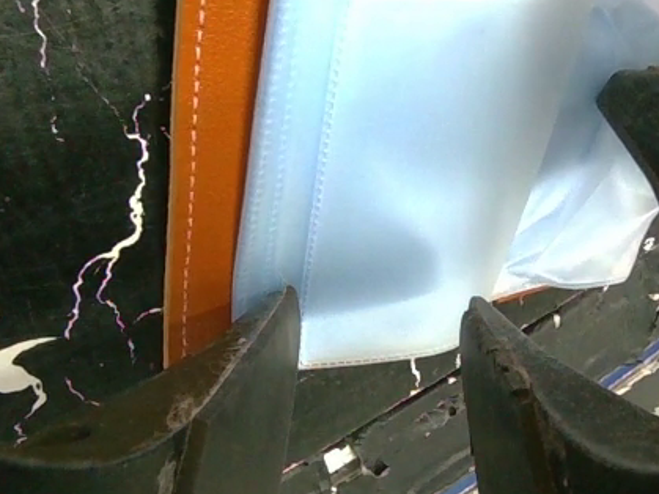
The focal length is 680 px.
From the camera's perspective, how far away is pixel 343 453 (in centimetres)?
20.8

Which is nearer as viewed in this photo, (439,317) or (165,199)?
(165,199)

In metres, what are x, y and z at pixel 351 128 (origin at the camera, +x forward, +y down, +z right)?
(0.133, -0.023, 0.004)

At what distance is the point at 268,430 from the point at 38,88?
2.57 inches

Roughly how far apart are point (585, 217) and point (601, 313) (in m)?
0.083

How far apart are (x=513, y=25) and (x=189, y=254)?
8.1 cm

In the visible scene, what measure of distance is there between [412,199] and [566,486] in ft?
0.310

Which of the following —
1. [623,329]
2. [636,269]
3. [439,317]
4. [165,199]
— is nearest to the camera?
[165,199]

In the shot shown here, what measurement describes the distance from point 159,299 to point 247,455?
49 millimetres

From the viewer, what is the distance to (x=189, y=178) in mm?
126

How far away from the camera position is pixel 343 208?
14.3 cm

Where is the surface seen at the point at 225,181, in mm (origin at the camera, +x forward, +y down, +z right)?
(130, -12, -19)

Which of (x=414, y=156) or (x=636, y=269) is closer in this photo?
(x=414, y=156)

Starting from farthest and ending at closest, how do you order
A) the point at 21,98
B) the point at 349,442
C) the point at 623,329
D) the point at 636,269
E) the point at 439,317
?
the point at 623,329 → the point at 636,269 → the point at 349,442 → the point at 439,317 → the point at 21,98

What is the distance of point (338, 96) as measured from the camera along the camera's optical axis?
0.129 meters

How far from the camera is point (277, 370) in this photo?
12.4 cm

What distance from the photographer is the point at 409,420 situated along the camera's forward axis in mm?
219

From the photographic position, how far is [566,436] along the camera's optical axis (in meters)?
0.069

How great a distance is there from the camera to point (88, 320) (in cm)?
13.3

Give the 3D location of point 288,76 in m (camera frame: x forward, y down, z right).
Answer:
(0.122, -0.031, -0.007)

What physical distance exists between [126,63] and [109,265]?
0.038 metres

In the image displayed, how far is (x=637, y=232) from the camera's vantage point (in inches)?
8.11

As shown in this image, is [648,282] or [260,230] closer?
[260,230]
